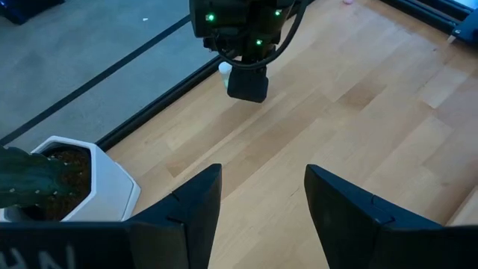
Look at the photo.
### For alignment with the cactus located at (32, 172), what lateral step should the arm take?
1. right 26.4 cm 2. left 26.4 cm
2. left 26.4 cm

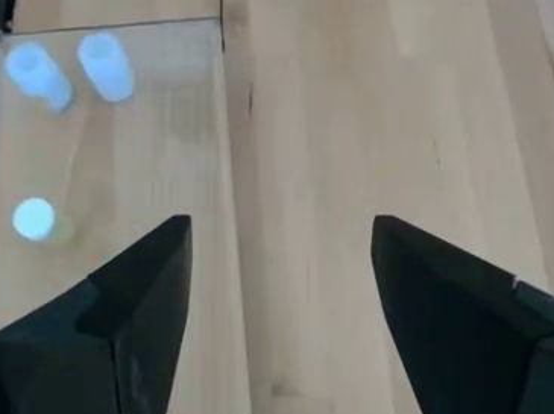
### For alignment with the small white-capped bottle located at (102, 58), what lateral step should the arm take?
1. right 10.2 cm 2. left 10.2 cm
2. left 10.2 cm

